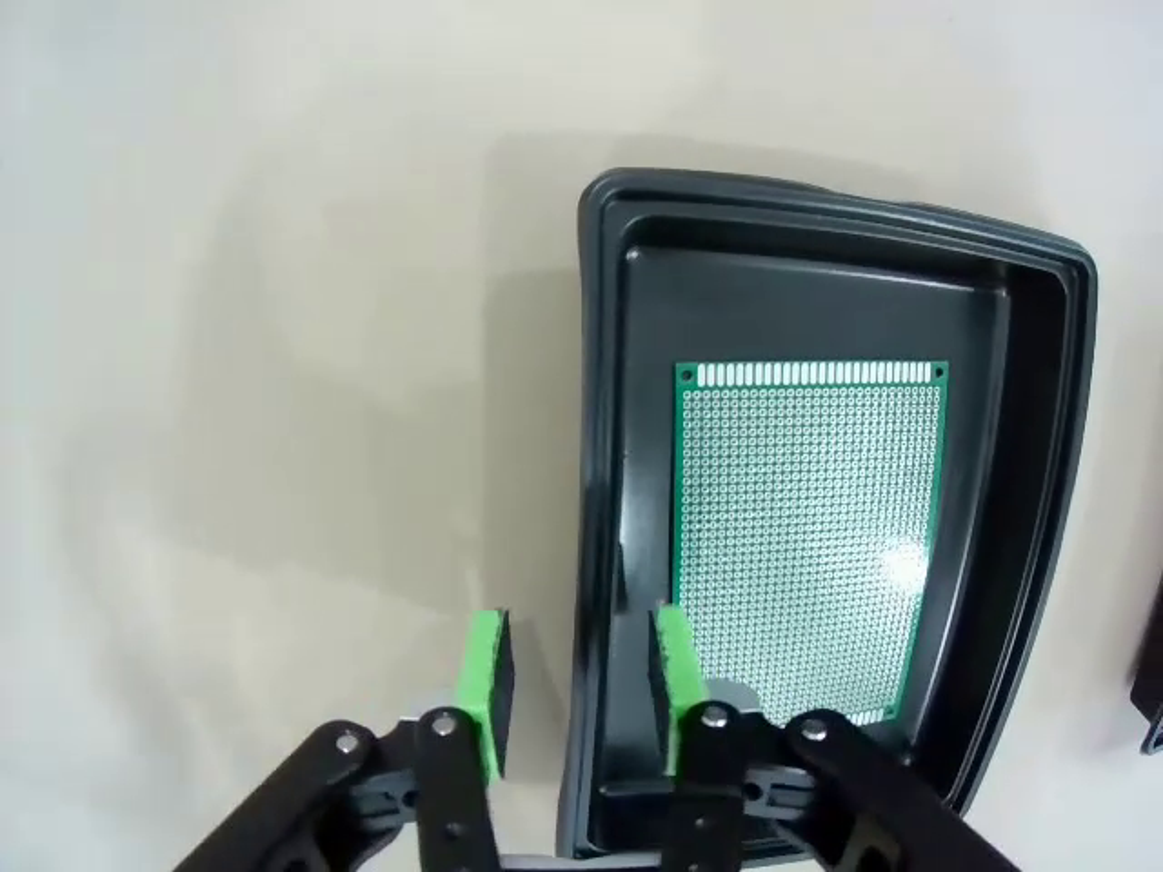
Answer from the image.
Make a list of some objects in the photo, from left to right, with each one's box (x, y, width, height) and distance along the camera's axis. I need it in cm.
black plastic tray: [558, 169, 538, 687]; 15.6 cm
green perforated circuit board: [672, 362, 277, 363]; 17.3 cm

